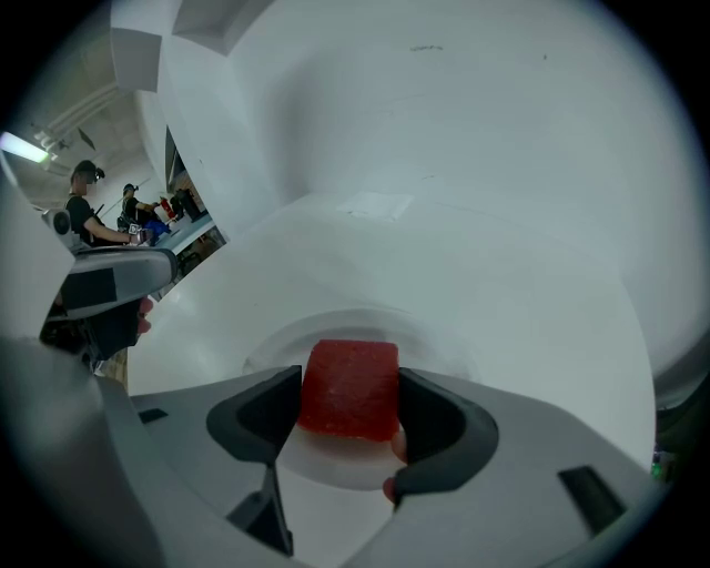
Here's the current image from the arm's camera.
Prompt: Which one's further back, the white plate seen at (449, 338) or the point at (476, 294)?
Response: The point at (476, 294), I'd say.

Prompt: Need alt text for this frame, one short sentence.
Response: A gripper's black-tipped jaws hold a red block in front of a white surface.

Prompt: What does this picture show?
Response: It's a fisheye view of a gripper with dark fingertips holding a red block over a white plate on a white table.

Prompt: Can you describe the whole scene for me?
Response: A red block sits between the dark fingertips of a grey gripper, above a white plate on a white surface with white walls around it. Another grey and black device with a hand by it is at the left. Further back on the left, two people in dark tops and caps stand at a workbench under a ceiling light.

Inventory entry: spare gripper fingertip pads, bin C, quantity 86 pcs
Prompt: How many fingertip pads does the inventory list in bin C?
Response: The inventory lists 86 pcs.

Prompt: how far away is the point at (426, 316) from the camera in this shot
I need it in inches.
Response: 5.8 in or so.

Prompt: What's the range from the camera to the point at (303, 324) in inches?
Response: I'd estimate 6.5 in.

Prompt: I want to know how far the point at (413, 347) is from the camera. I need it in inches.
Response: That's 5.1 in.

